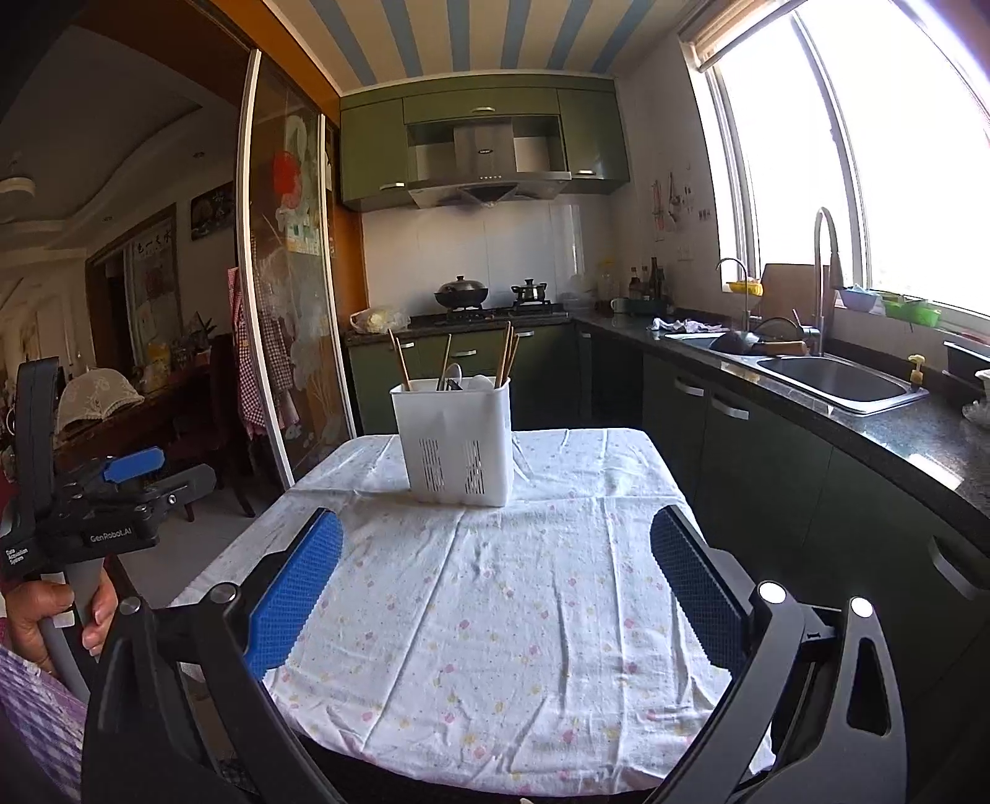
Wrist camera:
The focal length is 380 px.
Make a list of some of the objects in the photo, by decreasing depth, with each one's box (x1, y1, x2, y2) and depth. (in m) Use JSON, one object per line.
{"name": "black cooking pot", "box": [511, 278, 547, 304], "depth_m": 2.182}
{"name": "black cooking pot", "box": [434, 276, 488, 310], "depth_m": 2.100}
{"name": "range hood", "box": [407, 119, 572, 208], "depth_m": 1.943}
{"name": "checkered apron", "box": [228, 267, 293, 437], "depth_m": 1.313}
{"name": "wooden cutting board", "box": [759, 263, 816, 325], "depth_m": 0.973}
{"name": "black cooking pot", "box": [710, 330, 760, 356], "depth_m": 0.940}
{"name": "white plastic container", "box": [390, 378, 514, 507], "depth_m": 0.460}

